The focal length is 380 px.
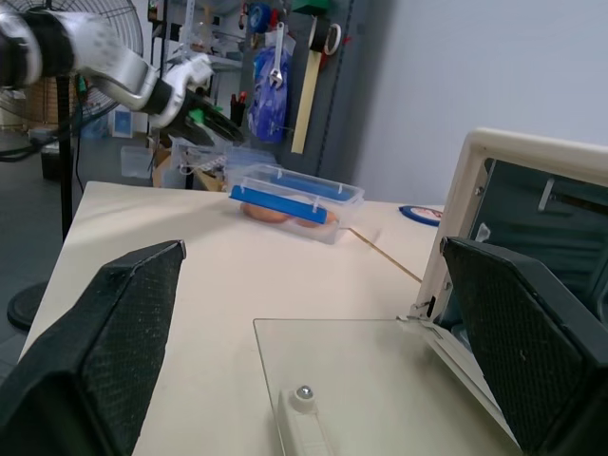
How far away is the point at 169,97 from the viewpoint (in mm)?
451

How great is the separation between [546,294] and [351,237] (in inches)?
20.69

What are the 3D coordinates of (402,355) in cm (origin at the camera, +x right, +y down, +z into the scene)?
(8.5, 10.7, 31.2)

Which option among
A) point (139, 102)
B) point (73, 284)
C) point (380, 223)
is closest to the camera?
point (73, 284)

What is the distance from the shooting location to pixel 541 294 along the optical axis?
6.6cm

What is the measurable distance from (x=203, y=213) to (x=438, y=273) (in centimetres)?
36.8

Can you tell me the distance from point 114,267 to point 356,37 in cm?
113.1

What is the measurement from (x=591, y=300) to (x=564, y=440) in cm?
37.6

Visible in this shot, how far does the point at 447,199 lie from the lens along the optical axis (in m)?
0.295

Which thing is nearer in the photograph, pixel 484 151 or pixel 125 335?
pixel 125 335

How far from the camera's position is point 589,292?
0.351 meters

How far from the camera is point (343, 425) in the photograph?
233 millimetres

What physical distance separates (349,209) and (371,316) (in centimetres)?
22.1

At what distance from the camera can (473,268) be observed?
3.40 inches

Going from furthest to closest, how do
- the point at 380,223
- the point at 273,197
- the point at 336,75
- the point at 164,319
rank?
1. the point at 336,75
2. the point at 380,223
3. the point at 273,197
4. the point at 164,319

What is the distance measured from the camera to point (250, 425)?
0.223m

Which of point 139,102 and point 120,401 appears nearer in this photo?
point 120,401

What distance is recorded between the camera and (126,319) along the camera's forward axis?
67 millimetres

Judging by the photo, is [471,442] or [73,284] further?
[73,284]

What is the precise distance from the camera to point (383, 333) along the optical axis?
0.339 m

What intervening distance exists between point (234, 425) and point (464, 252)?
0.188m

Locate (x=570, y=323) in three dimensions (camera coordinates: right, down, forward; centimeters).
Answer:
(4.4, 1.6, 6.1)

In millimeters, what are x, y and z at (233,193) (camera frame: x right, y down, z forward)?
(-96, -49, 541)
